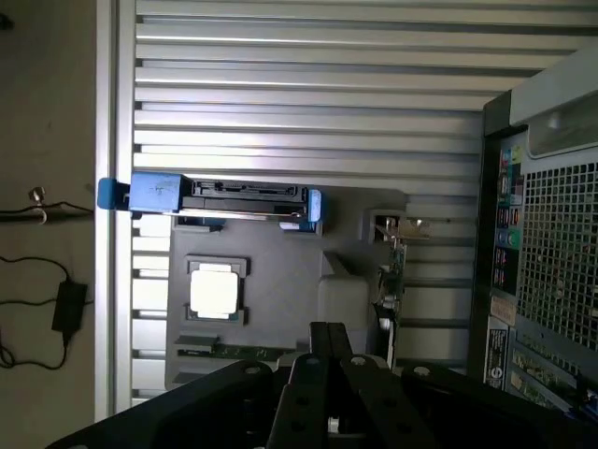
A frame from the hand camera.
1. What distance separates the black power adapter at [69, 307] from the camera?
Roughly 47.8 inches
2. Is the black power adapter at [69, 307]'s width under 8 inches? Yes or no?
Yes
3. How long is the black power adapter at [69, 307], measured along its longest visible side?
Roughly 8.3 inches
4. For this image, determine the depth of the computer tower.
Roughly 10.4 inches
